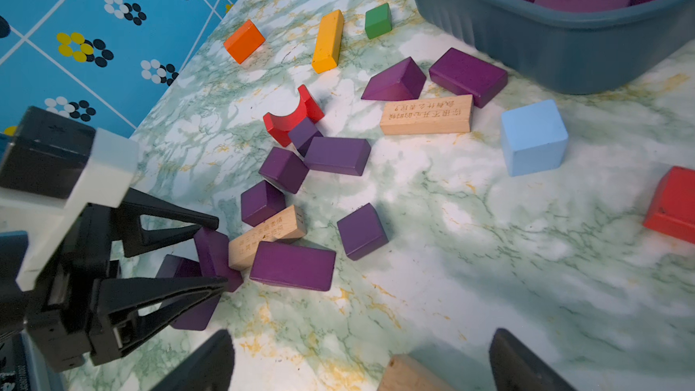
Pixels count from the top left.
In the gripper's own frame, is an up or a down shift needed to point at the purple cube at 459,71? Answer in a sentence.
In gripper coordinates, the vertical direction toward the purple cube at 459,71 is up.
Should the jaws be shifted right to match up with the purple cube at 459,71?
yes
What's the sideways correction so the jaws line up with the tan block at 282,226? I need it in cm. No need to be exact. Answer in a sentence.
The TCP must translate sideways to align with the tan block at 282,226, by 6 cm left.
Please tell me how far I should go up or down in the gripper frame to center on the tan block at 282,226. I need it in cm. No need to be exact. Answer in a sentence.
The up/down move of the end effector in its own frame that lines it up with the tan block at 282,226 is 4 cm down.
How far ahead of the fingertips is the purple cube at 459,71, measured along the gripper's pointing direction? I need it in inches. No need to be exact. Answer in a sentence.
Along the tool axis, the purple cube at 459,71 sits beyond the tool tip by 7 in.
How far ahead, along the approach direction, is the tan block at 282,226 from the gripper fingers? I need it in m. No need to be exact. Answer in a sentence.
The fingertips would draw even with the tan block at 282,226 after a forward move of 0.13 m.
